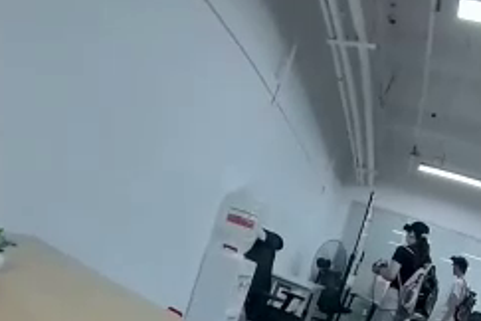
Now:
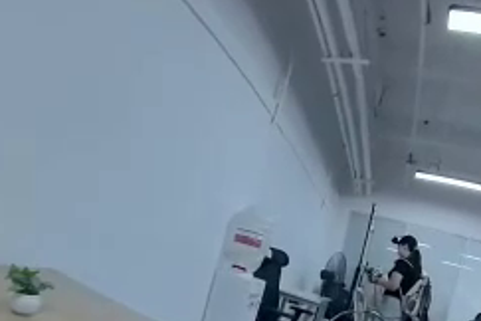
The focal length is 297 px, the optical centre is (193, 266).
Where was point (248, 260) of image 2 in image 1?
[239, 240]
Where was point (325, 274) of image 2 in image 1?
[321, 262]
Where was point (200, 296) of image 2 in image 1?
[189, 274]
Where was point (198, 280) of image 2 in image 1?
[188, 258]
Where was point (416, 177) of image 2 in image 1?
[419, 170]
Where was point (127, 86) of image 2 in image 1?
[119, 55]
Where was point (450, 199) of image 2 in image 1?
[452, 195]
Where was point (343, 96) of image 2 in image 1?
[348, 80]
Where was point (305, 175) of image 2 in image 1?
[306, 160]
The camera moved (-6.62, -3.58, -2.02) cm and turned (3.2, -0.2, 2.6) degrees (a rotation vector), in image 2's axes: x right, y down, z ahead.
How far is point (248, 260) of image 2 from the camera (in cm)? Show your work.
Same point in image 1: (239, 240)
Lens distortion: small
Without the rotation = (239, 240) rotated by (-3.2, 0.2, -2.6) degrees = (239, 255)
Parallax in x = 239 - 248 = -9 px, too small to triangulate
Depth ~ 216.2 cm
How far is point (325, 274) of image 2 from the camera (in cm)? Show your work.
Same point in image 1: (321, 262)
Lens distortion: too large to triangulate
Depth ~ 462.7 cm
